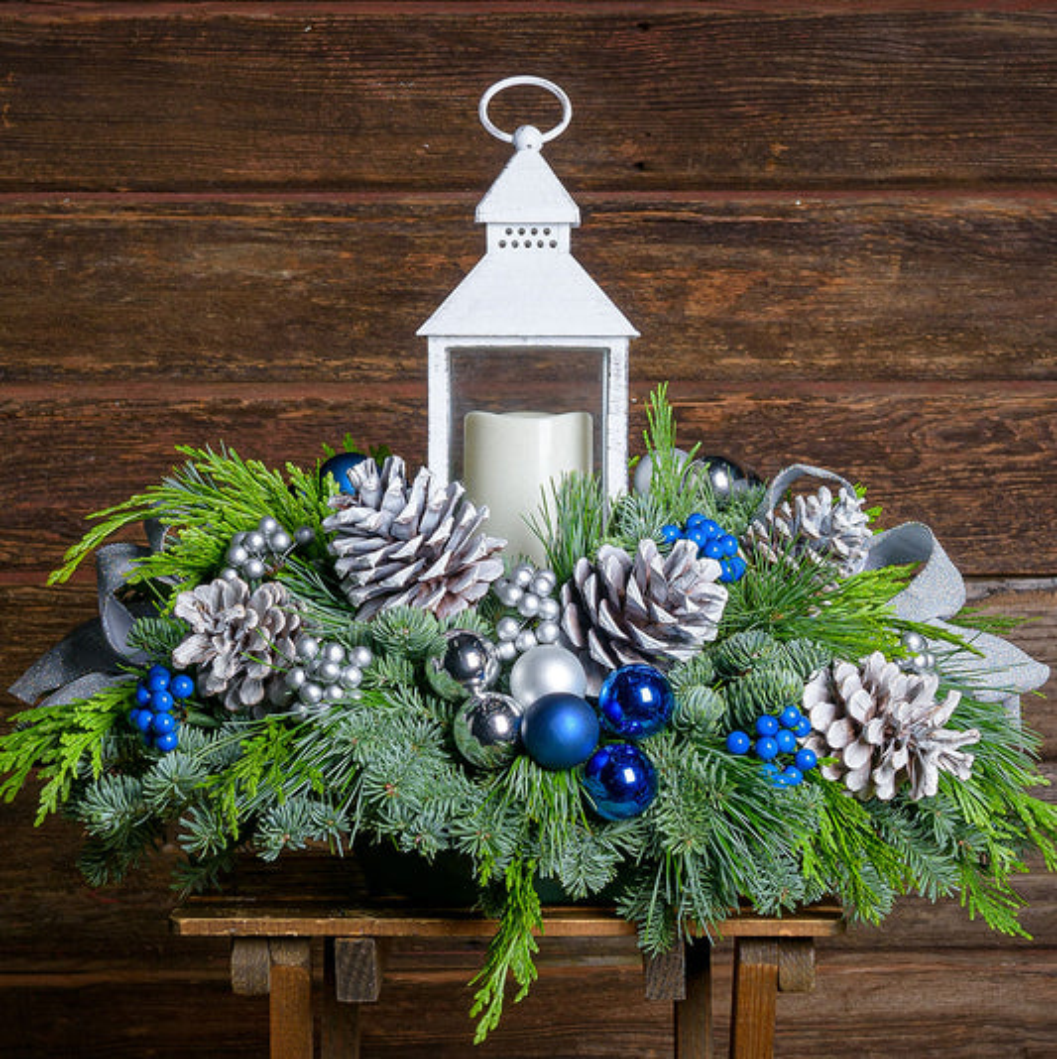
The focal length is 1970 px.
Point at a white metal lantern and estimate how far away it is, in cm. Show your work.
Position in the image: (526, 348)
Edge pixels: (526, 554), (530, 78)
Apparent size = sqrt((530 - 526)^2 + (554 - 78)^2) = 476 px
Actual size: about 26.6 cm
Depth = focal length * actual size / apparent size = 1970 * 26.6 / 476 = 110.1 cm
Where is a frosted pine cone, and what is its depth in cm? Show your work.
Position in the image: (411, 542)
Edge pixels: (332, 504), (490, 582)
Apparent size = sqrt((490 - 332)^2 + (582 - 504)^2) = 176 px
Actual size: about 9.1 cm
Depth = focal length * actual size / apparent size = 1970 * 9.1 / 176 = 101.9 cm
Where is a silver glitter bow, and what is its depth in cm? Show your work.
Position in the image: (937, 599)
Edge pixels: (794, 465), (1032, 691)
Apparent size = sqrt((1032 - 794)^2 + (691 - 465)^2) = 328 px
Actual size: about 18.9 cm
Depth = focal length * actual size / apparent size = 1970 * 18.9 / 328 = 113.5 cm
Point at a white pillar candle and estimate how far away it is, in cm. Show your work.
Position in the image: (522, 467)
Edge pixels: (490, 534), (546, 413)
Apparent size = sqrt((546 - 490)^2 + (534 - 413)^2) = 133 px
Actual size: about 7.4 cm
Depth = focal length * actual size / apparent size = 1970 * 7.4 / 133 = 109.6 cm
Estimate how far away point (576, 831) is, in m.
0.98
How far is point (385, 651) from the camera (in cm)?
101.4
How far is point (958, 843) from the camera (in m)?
1.06
